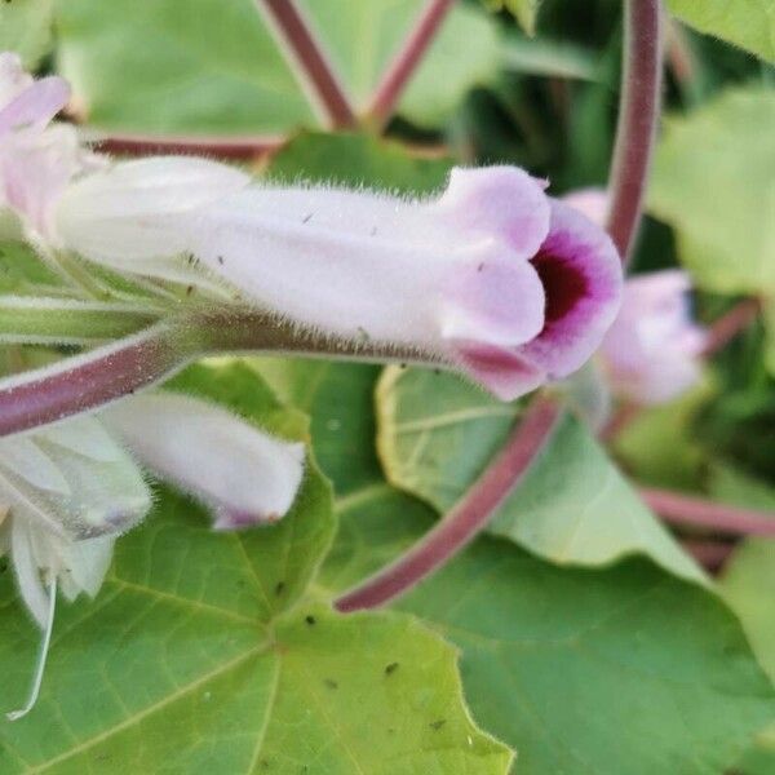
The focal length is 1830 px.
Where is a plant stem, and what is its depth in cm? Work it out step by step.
Pixel: (463, 513)
Edge pixels: (346, 611), (558, 407)
Apparent span = sqrt((558 - 346)**2 + (611 - 407)**2) = 294 px
Real span ~ 2.9 cm
Depth = focal length * real span / apparent span = 1830 * 2.9 / 294 = 18.1 cm
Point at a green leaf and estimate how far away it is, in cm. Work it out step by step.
Pixel: (550, 490)
Edge pixels: (377, 402), (703, 578)
Apparent span = sqrt((703 - 377)**2 + (578 - 402)**2) = 370 px
Real span ~ 3.9 cm
Depth = focal length * real span / apparent span = 1830 * 3.9 / 370 = 19.3 cm
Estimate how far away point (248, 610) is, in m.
0.164
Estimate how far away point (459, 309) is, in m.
0.133
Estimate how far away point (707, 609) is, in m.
0.186
